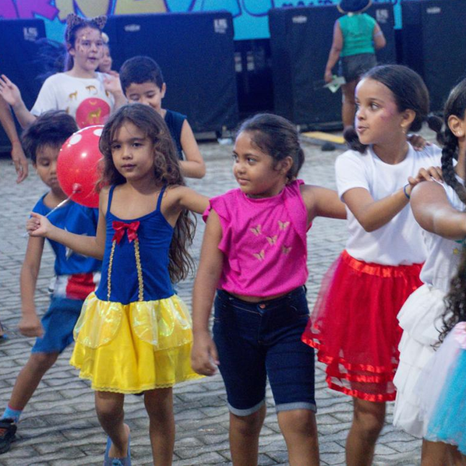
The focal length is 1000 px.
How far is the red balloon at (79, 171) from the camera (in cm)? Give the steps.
Edges: (88, 126), (83, 206)
Actual size ≈ 32.7 cm
Size in pixels = √((88 - 83)² + (206 - 126)²) = 80 px
Distance from the camera = focal length × actual size / size in pixels = 1000 × 32.7 / 80 = 408.8 cm
